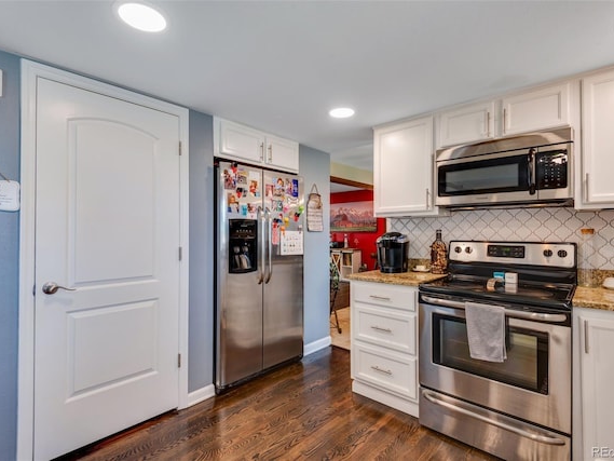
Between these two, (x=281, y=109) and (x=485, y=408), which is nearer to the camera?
(x=485, y=408)

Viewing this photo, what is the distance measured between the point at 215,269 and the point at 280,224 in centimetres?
71

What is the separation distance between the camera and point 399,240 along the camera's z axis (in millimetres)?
2686

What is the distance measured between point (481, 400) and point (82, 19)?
9.17 ft

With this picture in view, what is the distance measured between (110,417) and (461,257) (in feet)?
8.61

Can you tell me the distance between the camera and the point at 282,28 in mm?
1474

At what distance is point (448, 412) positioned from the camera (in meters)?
2.03

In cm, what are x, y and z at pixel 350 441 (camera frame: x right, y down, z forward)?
(27, 128, 200)

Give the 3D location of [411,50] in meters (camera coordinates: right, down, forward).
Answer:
(0.52, -0.90, 1.63)

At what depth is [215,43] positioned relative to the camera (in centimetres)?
160

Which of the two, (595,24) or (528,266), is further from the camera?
(528,266)

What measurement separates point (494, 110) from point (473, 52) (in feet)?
2.21

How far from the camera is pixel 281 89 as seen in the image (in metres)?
2.09

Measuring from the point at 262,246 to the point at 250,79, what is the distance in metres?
1.35

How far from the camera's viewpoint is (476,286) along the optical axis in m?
2.14

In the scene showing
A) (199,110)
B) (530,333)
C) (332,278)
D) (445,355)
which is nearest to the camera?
(530,333)

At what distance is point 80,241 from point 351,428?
2018mm

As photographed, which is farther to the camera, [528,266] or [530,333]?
[528,266]

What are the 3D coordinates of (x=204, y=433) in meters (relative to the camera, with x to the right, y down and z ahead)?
(-0.64, 1.27, 2.09)

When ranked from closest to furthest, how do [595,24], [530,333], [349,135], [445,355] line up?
[595,24] < [530,333] < [445,355] < [349,135]

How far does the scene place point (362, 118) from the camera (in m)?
2.59

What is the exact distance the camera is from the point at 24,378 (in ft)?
5.78

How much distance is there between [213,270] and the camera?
103 inches
